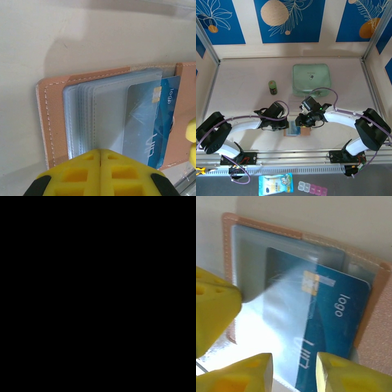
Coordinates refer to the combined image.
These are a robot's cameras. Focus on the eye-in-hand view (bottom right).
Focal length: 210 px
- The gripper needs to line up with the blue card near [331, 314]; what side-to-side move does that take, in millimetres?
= 18 to the right
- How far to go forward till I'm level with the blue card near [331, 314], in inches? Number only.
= 0.7
